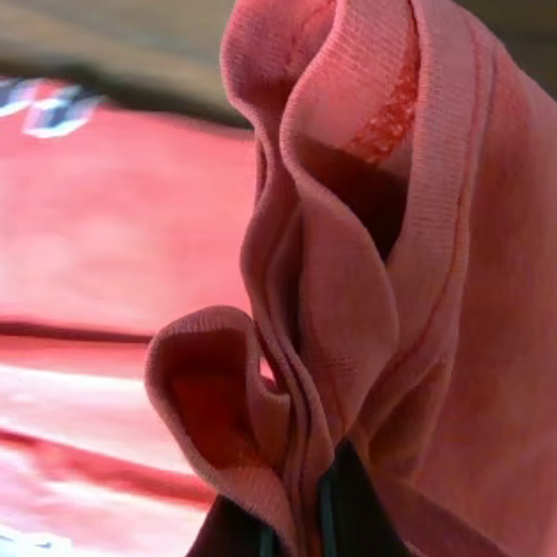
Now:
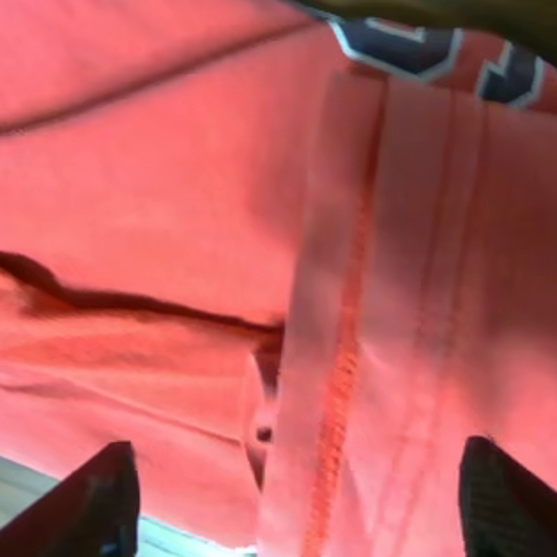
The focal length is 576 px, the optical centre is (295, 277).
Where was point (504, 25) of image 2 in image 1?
[87, 75]
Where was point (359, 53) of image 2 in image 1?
out of view
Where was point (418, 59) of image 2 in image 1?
out of view
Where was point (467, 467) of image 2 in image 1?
on the gripper
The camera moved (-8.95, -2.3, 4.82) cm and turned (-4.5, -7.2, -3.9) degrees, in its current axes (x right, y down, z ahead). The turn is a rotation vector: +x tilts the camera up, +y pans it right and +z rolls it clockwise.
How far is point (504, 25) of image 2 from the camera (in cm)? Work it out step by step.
Match in image 1: (87, 75)
Lens distortion: small
Without the rotation = (87, 75) rotated by (4.5, 7.2, 3.9) degrees = (176, 20)
Disparity in x = 176 - 504 = -328 px
Pixels from centre = 176 - 295 = -119 px
Depth = (focal length * move right - pixels from centre * move ahead) / disparity = (576 * (-8.95) - (-119) * 4.82) / (-328) = (-5155.2 - (-573.58)) / (-328) = -4581.62 / (-328) = 14.0 cm
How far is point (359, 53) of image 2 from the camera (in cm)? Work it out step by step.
Match in image 1: out of view, so can't triangulate
Depth ~ 12.3 cm
